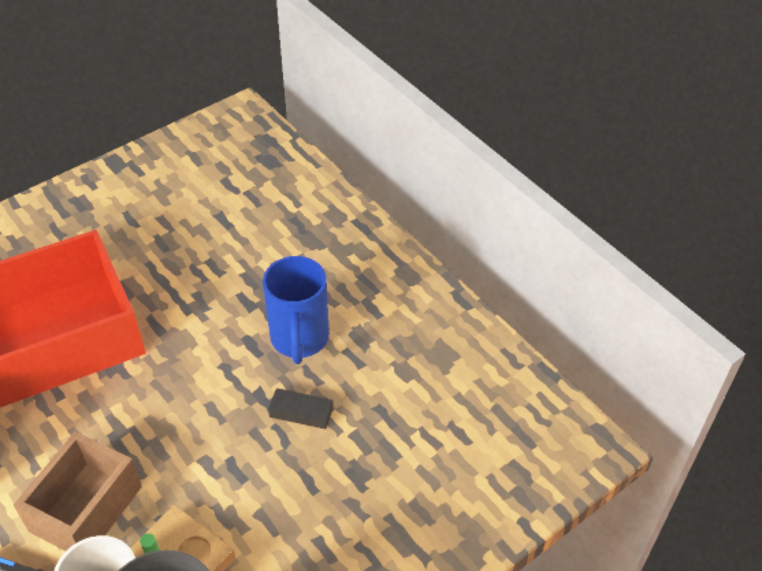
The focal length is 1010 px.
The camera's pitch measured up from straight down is 41°.
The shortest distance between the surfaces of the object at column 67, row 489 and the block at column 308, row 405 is 5.9 inches.
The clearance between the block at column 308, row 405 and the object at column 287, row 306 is 1.1 inches.
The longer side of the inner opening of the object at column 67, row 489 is 3.1 inches.
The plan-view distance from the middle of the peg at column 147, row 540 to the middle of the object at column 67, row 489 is 3.9 inches.
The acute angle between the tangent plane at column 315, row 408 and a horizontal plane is 0°.
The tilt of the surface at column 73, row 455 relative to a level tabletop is 89°.
